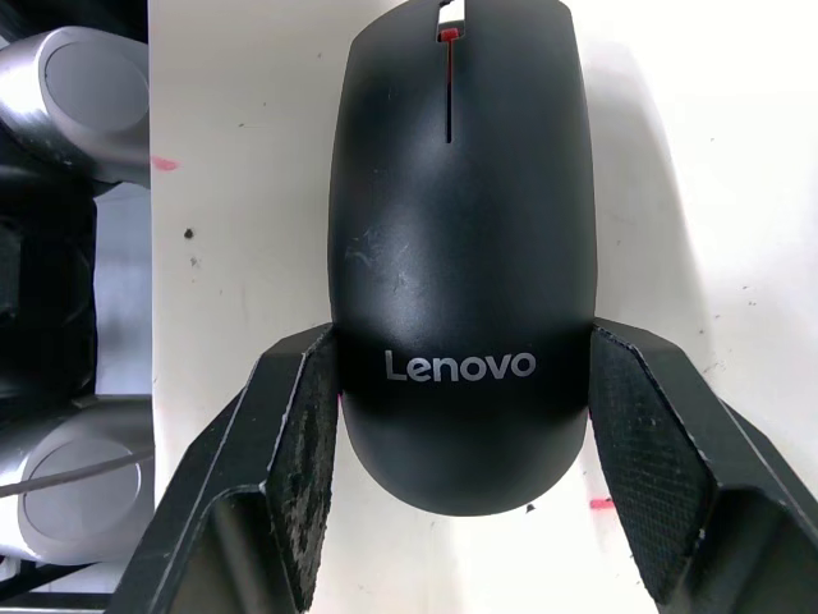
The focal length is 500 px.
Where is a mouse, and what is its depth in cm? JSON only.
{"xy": [462, 256], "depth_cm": 8.5}
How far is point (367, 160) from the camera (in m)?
0.094
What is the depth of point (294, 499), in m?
0.063
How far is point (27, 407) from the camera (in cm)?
28.5
